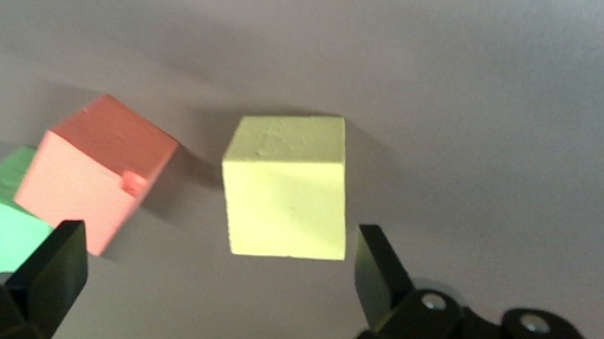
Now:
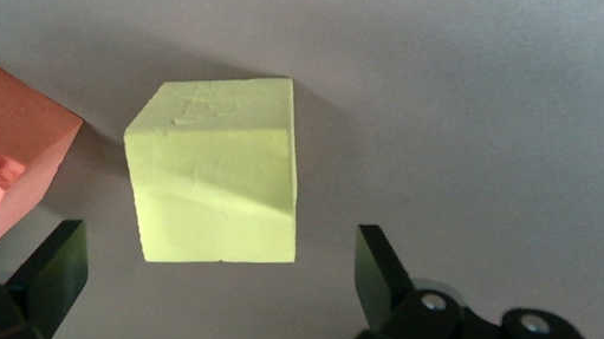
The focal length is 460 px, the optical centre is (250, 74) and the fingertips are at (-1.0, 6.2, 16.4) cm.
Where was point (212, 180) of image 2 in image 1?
[285, 197]
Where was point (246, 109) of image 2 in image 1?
[310, 144]
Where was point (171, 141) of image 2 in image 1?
[257, 167]
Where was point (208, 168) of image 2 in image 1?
[282, 188]
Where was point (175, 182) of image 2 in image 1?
[259, 197]
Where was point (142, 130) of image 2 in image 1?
[235, 158]
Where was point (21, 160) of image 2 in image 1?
[142, 174]
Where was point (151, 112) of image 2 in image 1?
[239, 144]
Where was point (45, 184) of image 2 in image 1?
[147, 191]
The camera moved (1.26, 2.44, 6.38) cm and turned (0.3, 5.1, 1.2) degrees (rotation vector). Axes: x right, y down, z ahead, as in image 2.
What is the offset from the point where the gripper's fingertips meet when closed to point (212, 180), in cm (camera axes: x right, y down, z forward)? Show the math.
In image 1: (285, 197)
Lens distortion: small
Corrected for the turn = (285, 197) rotated by (-0.3, -5.1, -1.2) degrees = (247, 199)
Parallax in x = 247 − 212 = 35 px
Pixels from centre = 247 − 250 = -3 px
Depth = (focal length × move right − pixels from centre × move ahead) ÷ parallax = (460 × 1.26 − (-3) × 6.38) ÷ 35 = (579.6 − (-19.14)) ÷ 35 = 598.74 ÷ 35 = 17.1 cm
Right of the camera = (x − centre x) × depth ÷ focal length = (212 − 250) × 17.1 ÷ 460 = -1.4 cm
Down from the camera = (y − centre y) × depth ÷ focal length = (180 − 74) × 17.1 ÷ 460 = 3.9 cm
From the fingertips = (right, down, depth) − fingertips = (-1.4, 3.9, 17.1) − (-1.0, 6.2, 16.4) = (-0.4, -2.3, 0.7) cm
Between the fingers? no
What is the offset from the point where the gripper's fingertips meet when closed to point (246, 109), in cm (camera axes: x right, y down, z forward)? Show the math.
In image 1: (310, 144)
Lens distortion: small
Corrected for the turn = (310, 144) rotated by (-0.3, -5.1, -1.2) degrees = (270, 145)
Parallax in y = 145 − 109 = 36 px
Pixels from centre = 145 − 74 = 71 px
Depth = (focal length × move down − pixels from centre × move ahead) ÷ parallax = (460 × 2.44 − 71 × 6.38) ÷ 36 = (1122.4 − 452.98) ÷ 36 = 669.42 ÷ 36 = 18.6 cm
Right of the camera = (x − centre x) × depth ÷ focal length = (246 − 250) × 18.6 ÷ 460 = -0.2 cm
Down from the camera = (y − centre y) × depth ÷ focal length = (109 − 74) × 18.6 ÷ 460 = 1.4 cm
From the fingertips = (right, down, depth) − fingertips = (-0.2, 1.4, 18.6) − (-1.0, 6.2, 16.4) = (0.8, -4.8, 2.2) cm
Between the fingers? no
